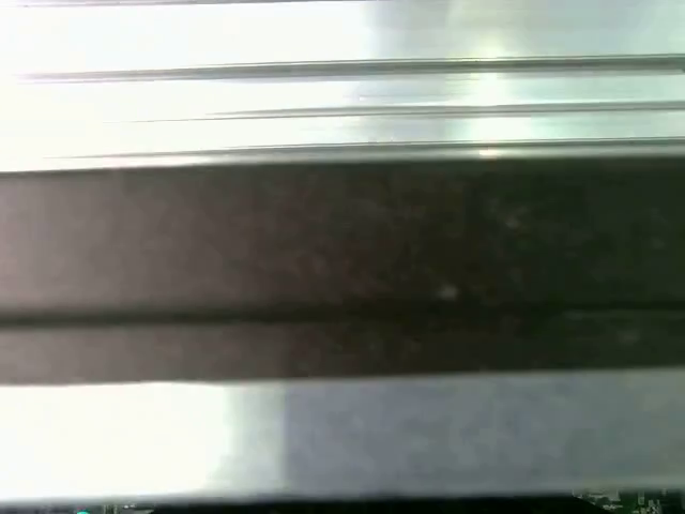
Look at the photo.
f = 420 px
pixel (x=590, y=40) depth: 8 inches
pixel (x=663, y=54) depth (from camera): 8 inches
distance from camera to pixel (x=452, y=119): 8 inches
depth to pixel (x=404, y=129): 8 inches
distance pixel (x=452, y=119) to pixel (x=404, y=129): 1 inch
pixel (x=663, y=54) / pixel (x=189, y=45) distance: 9 inches
